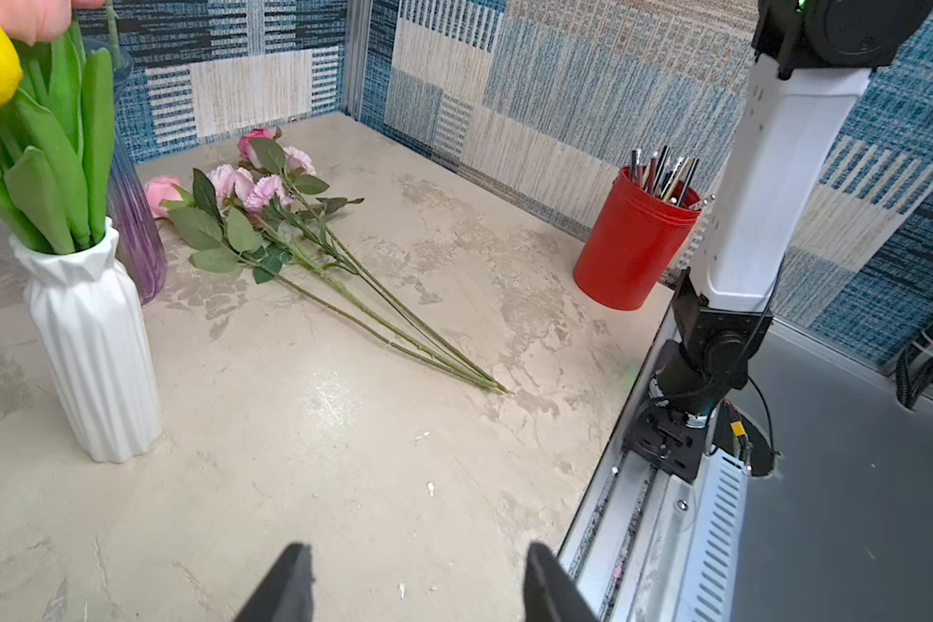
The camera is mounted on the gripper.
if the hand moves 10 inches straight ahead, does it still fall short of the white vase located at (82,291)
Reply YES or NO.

NO

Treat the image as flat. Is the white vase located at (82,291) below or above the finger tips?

above

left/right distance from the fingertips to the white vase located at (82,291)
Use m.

0.199 meters to the left

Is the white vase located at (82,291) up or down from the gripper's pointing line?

down

